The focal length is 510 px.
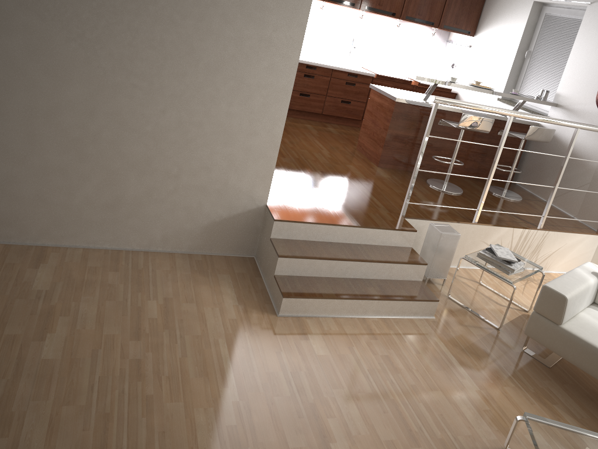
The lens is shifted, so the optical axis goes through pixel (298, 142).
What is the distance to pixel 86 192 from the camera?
138 inches

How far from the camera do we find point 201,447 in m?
2.29

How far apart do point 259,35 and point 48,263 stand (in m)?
2.05

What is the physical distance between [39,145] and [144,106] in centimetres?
71

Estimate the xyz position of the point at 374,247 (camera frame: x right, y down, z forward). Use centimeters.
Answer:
(59, 81, 398)

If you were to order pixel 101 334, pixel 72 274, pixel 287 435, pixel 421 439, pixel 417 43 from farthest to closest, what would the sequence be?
pixel 417 43
pixel 72 274
pixel 101 334
pixel 421 439
pixel 287 435

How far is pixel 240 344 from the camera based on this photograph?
301 cm

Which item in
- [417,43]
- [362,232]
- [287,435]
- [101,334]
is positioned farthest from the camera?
[417,43]

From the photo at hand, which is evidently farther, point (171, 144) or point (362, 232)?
point (362, 232)

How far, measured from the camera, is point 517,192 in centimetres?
589

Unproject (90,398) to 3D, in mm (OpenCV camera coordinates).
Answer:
(-979, 1202, 2405)

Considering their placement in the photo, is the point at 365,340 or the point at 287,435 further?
the point at 365,340

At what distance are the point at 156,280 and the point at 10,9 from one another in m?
1.91

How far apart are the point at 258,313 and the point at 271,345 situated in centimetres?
31

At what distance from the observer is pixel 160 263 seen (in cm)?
363

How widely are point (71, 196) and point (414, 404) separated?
8.28ft

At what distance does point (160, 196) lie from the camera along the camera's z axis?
12.0ft

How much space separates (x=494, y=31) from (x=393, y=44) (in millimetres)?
1459

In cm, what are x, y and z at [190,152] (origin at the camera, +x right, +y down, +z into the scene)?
(-77, 7, 361)

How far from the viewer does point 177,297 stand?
10.8 ft

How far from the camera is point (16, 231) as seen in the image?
136 inches

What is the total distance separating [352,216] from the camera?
4073 millimetres

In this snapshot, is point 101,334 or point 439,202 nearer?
point 101,334
